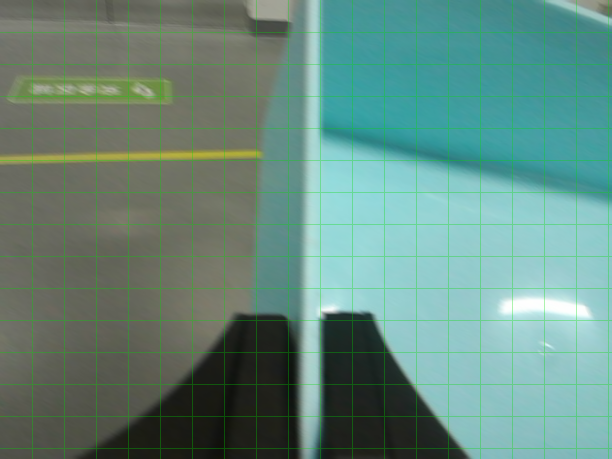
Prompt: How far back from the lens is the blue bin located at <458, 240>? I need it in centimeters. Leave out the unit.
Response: 23.2

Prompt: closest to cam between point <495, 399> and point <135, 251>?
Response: point <495, 399>

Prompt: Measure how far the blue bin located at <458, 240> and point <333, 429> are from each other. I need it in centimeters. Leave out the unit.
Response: 17.2

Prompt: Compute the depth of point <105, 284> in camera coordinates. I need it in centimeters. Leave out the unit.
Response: 145.5

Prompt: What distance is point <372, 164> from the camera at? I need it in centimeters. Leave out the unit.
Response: 24.0

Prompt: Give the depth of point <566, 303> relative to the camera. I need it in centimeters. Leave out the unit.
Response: 24.8

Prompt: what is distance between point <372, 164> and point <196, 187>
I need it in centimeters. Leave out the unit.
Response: 174.5

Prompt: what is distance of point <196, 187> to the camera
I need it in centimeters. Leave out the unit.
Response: 192.8

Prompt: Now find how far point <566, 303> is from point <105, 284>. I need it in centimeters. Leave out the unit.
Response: 141.8

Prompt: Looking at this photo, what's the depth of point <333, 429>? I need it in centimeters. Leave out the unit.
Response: 7.8

